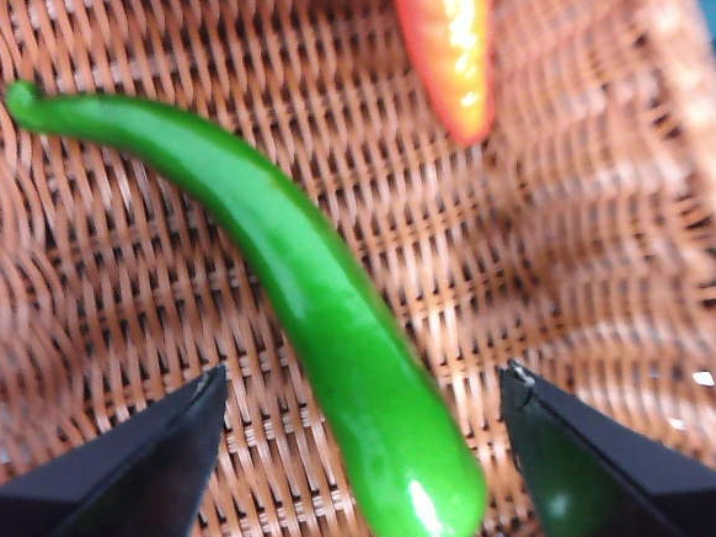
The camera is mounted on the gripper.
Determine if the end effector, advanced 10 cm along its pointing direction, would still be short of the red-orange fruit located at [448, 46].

nope

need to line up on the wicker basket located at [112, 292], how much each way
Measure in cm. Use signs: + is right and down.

-7.5, -0.7

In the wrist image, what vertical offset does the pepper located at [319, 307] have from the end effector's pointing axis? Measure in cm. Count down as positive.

-1.3

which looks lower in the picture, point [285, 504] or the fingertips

point [285, 504]

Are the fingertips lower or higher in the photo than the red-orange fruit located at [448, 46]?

lower

